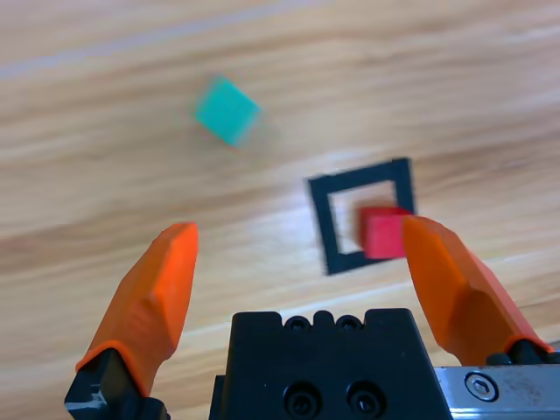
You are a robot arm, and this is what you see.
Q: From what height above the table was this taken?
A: 33.1 cm.
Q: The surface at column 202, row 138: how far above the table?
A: 0.0 cm.
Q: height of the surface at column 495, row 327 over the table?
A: 25.4 cm.
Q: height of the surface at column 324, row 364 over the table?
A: 27.1 cm.
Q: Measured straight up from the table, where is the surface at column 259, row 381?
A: 27.4 cm.
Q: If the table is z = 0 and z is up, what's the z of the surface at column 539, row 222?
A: 0.0 cm.
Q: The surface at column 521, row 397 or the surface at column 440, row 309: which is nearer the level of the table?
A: The surface at column 440, row 309.
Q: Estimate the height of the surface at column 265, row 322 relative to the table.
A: 26.0 cm.
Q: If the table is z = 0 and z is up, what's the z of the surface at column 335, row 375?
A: 27.4 cm.
